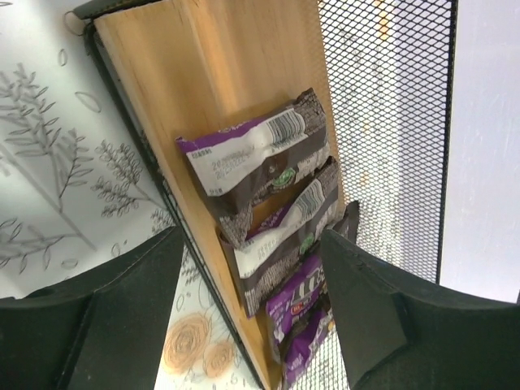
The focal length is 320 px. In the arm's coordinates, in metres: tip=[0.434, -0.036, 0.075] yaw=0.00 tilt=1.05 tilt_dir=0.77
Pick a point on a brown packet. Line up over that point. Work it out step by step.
Brown packet: at (284, 237)
Going straight down, the gripper lands at: (230, 230)
Gap right in the picture ~ 0.048 m
Gap up in the picture ~ -0.017 m
Picture right, in the arm's axes = (cos(yaw), sin(yaw)) = (cos(0.00), sin(0.00)) = (1.000, 0.000)
Picture up, in the arm's axes = (-sin(yaw), cos(yaw)) = (0.000, 1.000)
Move = gap right * picture right + gap up * picture up = 0.048 * (1.000, 0.000) + (-0.017) * (0.000, 1.000) = (0.048, -0.017) m
Goal = tip + move = (0.434, -0.036) + (0.048, -0.017) = (0.482, -0.053) m
Length of the move = sqrt(0.048**2 + (-0.017)**2) = 0.051 m
Already lined up (within 0.02 m)? 0.051 >= 0.02, so no
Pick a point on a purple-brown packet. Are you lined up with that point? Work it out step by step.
Purple-brown packet: at (244, 162)
Going straight down, the gripper lands at: (230, 230)
Gap right in the picture ~ 0.008 m
Gap up in the picture ~ 0.033 m
Picture right, in the arm's axes = (cos(yaw), sin(yaw)) = (cos(0.00), sin(0.00)) = (1.000, 0.000)
Picture up, in the arm's axes = (-sin(yaw), cos(yaw)) = (0.000, 1.000)
Move = gap right * picture right + gap up * picture up = 0.008 * (1.000, 0.000) + 0.033 * (0.000, 1.000) = (0.008, 0.033) m
Goal = tip + move = (0.434, -0.036) + (0.008, 0.033) = (0.442, -0.003) m
Length of the move = sqrt(0.008**2 + 0.033**2) = 0.034 m
Lined up (within 0.02 m)? 0.034 >= 0.02, so no
